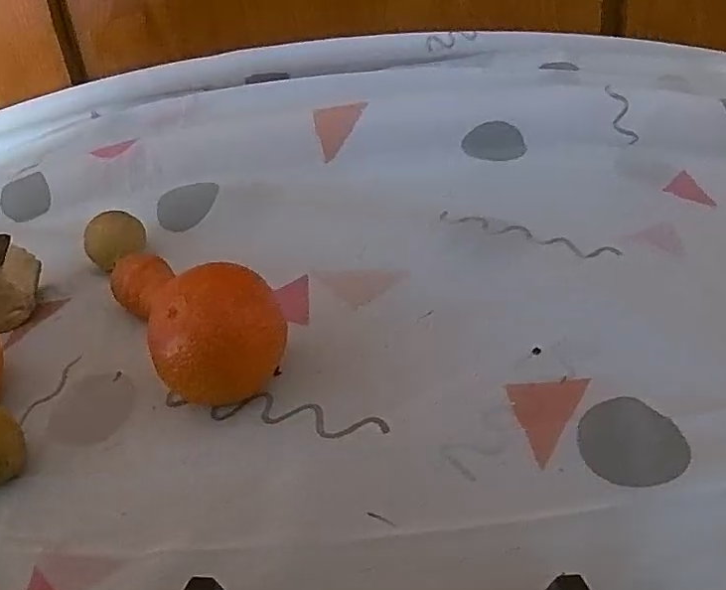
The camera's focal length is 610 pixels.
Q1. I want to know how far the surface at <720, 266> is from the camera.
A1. Approximately 19.9 cm.

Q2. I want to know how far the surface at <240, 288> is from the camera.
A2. Approximately 15.8 cm.

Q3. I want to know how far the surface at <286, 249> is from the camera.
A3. Approximately 22.6 cm.

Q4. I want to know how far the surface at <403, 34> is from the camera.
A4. Approximately 38.5 cm.

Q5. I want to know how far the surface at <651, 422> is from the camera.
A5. Approximately 14.4 cm.

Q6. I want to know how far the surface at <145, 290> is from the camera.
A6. Approximately 19.7 cm.

